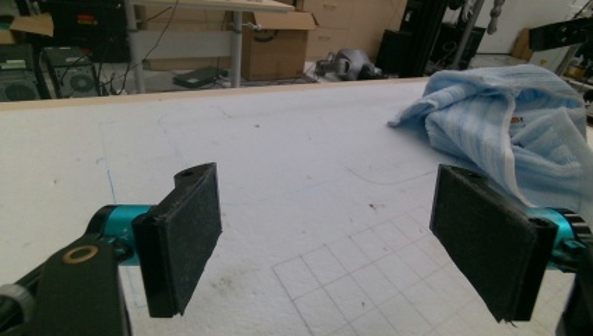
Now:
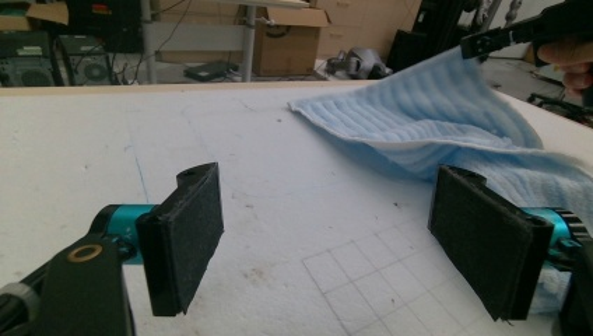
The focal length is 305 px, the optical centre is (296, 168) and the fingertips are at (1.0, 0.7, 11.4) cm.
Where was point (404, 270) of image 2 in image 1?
[377, 273]
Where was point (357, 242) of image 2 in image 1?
[330, 246]
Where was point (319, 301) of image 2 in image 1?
[288, 308]
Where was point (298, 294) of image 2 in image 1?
[267, 302]
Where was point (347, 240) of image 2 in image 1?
[320, 244]
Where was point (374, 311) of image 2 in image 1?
[343, 315]
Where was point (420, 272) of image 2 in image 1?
[392, 273]
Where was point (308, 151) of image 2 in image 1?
[285, 157]
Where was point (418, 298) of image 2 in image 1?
[390, 300]
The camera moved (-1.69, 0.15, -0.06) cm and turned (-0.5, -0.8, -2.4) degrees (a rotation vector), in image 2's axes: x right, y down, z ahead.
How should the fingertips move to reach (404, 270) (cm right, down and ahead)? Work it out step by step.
Same point in image 1: (377, 273)
Lens distortion: small
With the camera's turn undone = (377, 273) rotated by (0.5, 0.8, 2.4) degrees = (377, 274)
Shift in x = 377 - 404 = -27 px
Pixels from centre = 377 - 296 = 81 px
Depth = (focal length * move right - pixels from centre * move ahead) / shift = (305 * (-1.69) - 81 * (-0.06)) / (-27) = (-515.45 - (-4.86)) / (-27) = -510.59 / (-27) = 18.9 cm
Right of the camera = (x - centre x) * depth / focal length = (404 - 296) * 18.9 / 305 = 6.7 cm
Down from the camera = (y - centre y) * depth / focal length = (270 - 168) * 18.9 / 305 = 6.3 cm
From the fingertips = (right, down, depth) - fingertips = (6.7, 6.3, 18.9) - (1.0, 0.7, 11.4) = (5.7, 5.6, 7.5) cm
If I closed now, would that point be between the fingertips? no
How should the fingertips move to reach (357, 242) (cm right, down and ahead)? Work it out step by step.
Same point in image 1: (330, 246)
Lens distortion: small
With the camera's turn undone = (330, 246) rotated by (0.5, 0.8, 2.4) degrees = (331, 245)
Shift in x = 331 - 357 = -26 px
Pixels from centre = 331 - 296 = 35 px
Depth = (focal length * move right - pixels from centre * move ahead) / shift = (305 * (-1.69) - 35 * (-0.06)) / (-26) = (-515.45 - (-2.1)) / (-26) = -513.35 / (-26) = 19.7 cm
Right of the camera = (x - centre x) * depth / focal length = (357 - 296) * 19.7 / 305 = 3.9 cm
Down from the camera = (y - centre y) * depth / focal length = (242 - 168) * 19.7 / 305 = 4.8 cm
From the fingertips = (right, down, depth) - fingertips = (3.9, 4.8, 19.7) - (1.0, 0.7, 11.4) = (2.9, 4.1, 8.3) cm
If I closed now, would that point be between the fingertips? no
